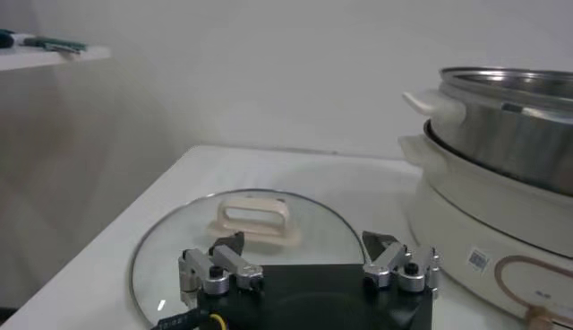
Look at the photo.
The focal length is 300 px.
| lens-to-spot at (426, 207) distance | 14.3 in |
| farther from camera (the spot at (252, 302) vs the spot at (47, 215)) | The spot at (47, 215) |
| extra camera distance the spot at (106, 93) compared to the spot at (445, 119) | 13.6 in |
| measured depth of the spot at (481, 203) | 11.3 in |
